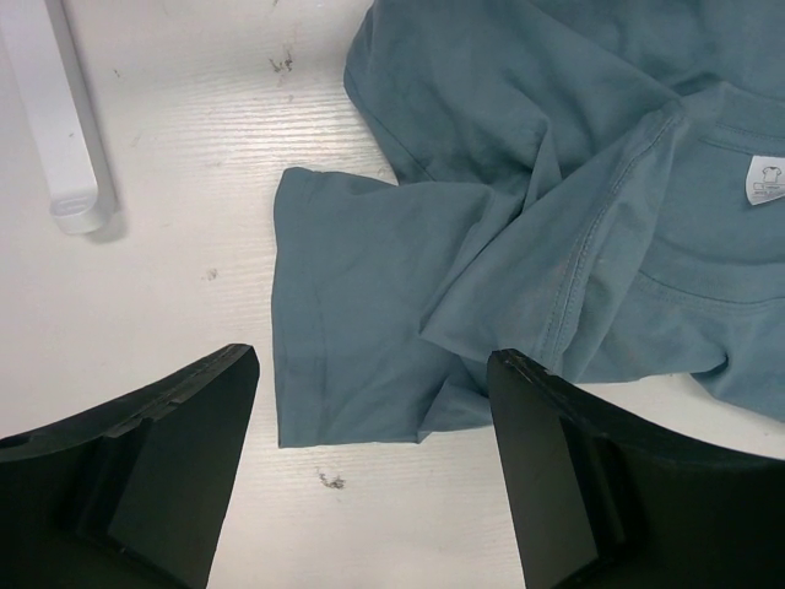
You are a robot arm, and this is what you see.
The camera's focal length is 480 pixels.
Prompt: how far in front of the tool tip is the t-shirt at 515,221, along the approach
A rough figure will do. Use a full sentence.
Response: Counting only the direction the gripper points, the t-shirt at 515,221 is ahead of the jaw tips by 12 cm.

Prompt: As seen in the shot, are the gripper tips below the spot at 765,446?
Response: No.

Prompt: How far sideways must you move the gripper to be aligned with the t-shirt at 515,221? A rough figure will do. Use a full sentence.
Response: The left/right gap between the gripper fingers and the t-shirt at 515,221 measures 7 cm to the right.

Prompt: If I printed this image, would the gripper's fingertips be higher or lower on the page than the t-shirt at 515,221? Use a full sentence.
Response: The gripper's fingertips are lower in the image.

